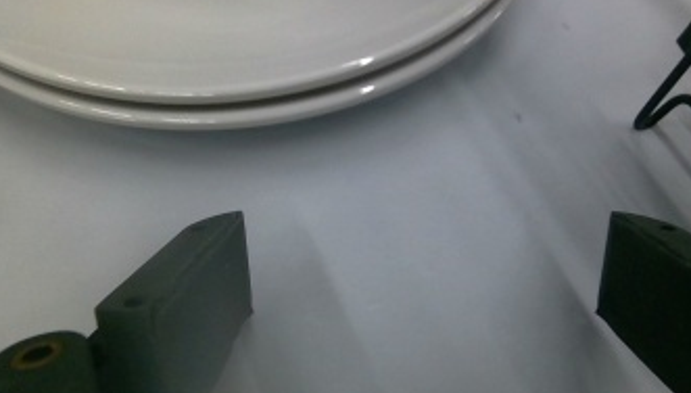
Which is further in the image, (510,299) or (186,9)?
(186,9)

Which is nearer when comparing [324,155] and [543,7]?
[324,155]

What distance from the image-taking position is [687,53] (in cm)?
10.2

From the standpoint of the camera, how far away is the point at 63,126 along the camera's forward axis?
0.443ft

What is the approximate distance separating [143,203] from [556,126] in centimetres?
11.6

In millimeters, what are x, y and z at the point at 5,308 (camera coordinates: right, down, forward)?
(-78, 26, 110)

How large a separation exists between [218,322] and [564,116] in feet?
0.366

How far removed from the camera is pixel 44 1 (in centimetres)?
14.4

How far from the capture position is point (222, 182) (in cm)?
12.4

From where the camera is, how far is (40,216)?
12.1 centimetres

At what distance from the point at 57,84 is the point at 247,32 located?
0.181ft

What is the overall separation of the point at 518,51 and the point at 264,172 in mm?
90

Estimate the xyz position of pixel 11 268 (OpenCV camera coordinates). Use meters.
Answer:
(-0.080, 0.017, 0.115)

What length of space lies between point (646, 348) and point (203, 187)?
10.6 centimetres

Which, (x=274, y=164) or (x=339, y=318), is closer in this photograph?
(x=339, y=318)

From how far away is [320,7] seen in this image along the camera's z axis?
145 mm

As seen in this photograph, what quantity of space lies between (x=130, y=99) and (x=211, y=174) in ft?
0.090

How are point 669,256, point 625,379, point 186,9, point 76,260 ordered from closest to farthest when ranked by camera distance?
point 669,256 → point 625,379 → point 76,260 → point 186,9

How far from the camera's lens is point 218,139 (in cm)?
13.1

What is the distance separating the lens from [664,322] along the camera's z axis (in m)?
0.066

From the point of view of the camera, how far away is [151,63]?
109 millimetres

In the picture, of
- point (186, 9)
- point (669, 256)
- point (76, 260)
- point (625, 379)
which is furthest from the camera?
point (186, 9)

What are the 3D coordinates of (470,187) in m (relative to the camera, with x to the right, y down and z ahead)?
(0.034, -0.003, 0.120)
